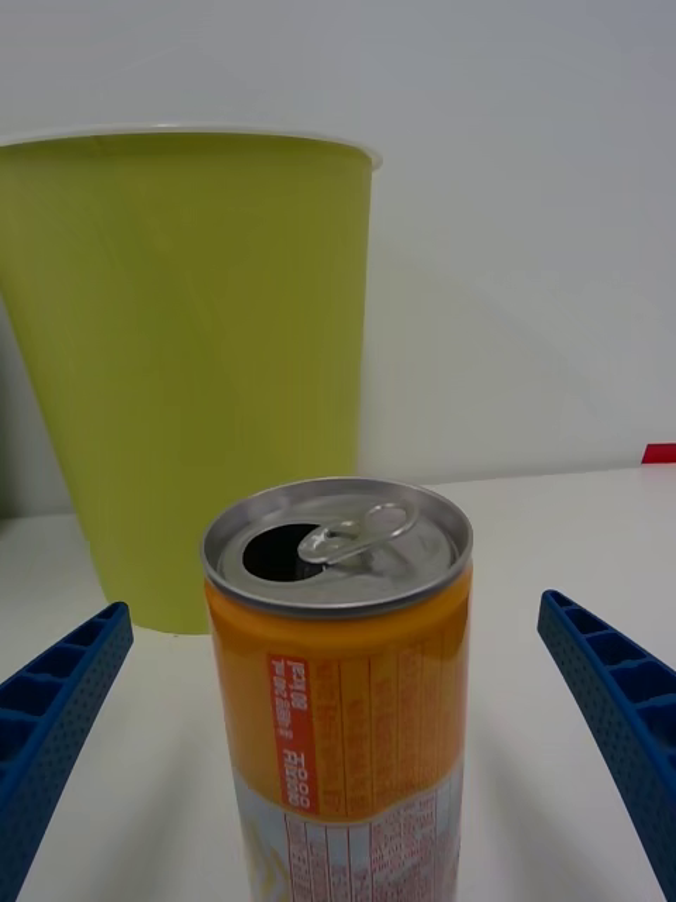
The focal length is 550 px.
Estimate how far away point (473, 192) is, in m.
0.389
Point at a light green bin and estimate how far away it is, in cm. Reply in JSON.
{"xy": [197, 354], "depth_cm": 22.7}
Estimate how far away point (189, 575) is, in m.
0.273
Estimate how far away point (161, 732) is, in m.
0.230
